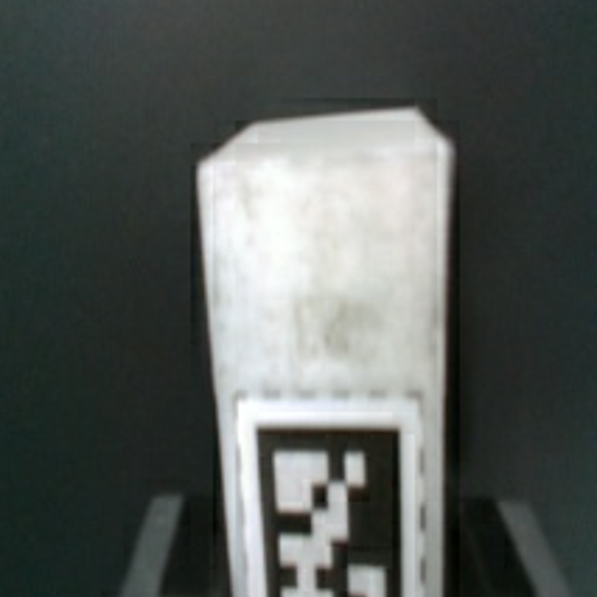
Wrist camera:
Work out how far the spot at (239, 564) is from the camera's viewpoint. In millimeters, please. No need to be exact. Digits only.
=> 66
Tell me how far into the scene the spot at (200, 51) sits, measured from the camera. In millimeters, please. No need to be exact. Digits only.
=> 85
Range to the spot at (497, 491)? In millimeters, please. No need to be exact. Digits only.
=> 90
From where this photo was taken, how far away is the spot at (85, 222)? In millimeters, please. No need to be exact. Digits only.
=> 96
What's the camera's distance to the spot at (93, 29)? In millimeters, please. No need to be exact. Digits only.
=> 88
